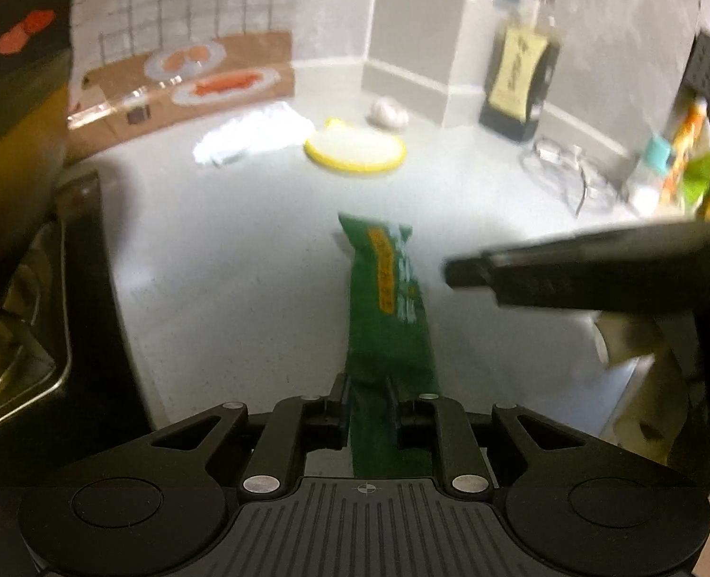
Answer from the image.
Point (123, 55) sits 31 cm from the camera.
In camera coordinates, point (524, 385) has a depth of 20 cm.
Point (368, 138) appears at a camera distance of 38 cm.
The distance from the camera to point (364, 149) is 36 cm.
The actual distance between point (623, 472) and point (368, 138) is close to 39 cm.
